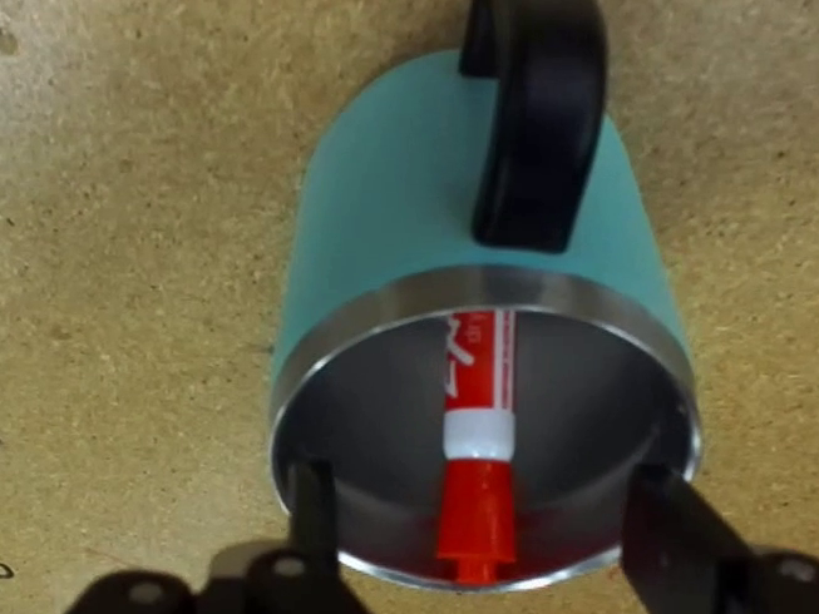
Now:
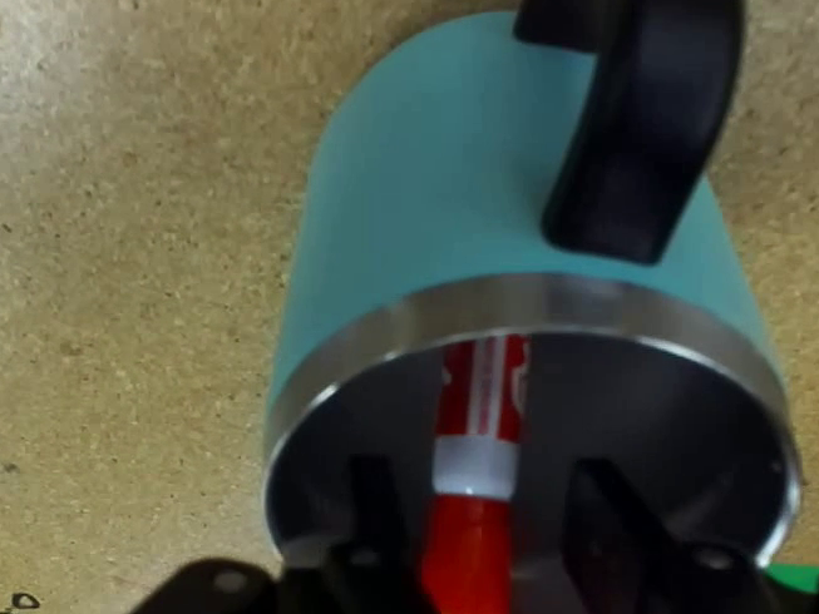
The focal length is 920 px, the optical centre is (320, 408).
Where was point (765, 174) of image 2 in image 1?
[669, 202]
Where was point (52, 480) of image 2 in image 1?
[33, 455]
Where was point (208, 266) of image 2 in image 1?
[190, 262]
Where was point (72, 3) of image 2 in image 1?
[82, 29]
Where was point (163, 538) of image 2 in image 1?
[134, 512]
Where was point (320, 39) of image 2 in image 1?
[296, 71]
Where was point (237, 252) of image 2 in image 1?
[216, 251]
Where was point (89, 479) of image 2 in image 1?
[69, 454]
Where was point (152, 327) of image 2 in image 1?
[136, 316]
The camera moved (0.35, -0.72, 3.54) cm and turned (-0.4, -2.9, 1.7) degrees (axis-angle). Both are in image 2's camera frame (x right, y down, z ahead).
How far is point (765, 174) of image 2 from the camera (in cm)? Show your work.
Same point in image 1: (669, 202)
Lens distortion: small
Corrected for the turn = (669, 202) rotated by (0.4, 2.9, -1.7) degrees = (717, 180)
Disparity in x = 717 - 765 = -48 px
Pixels from centre = 717 - 320 = 397 px
Depth = (focal length · move right - pixels from centre · move ahead) / disparity = (920 · 0.35 - 397 · 3.54) / (-48) = (322 - 1405.38) / (-48) = -1083.38 / (-48) = 22.6 cm
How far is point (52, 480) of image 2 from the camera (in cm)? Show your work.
Same point in image 1: (33, 455)
Lens distortion: small
Corrected for the turn = (33, 455) rotated by (0.4, 2.9, -1.7) degrees = (85, 456)
Disparity in x = 85 - 52 = 33 px
Pixels from centre = 85 - 320 = -235 px
Depth = (focal length · move right - pixels from centre · move ahead) / disparity = (920 · 0.35 - (-235) · 3.54) / 33 = (322 - (-831.9)) / 33 = 1153.9 / 33 = 35.0 cm
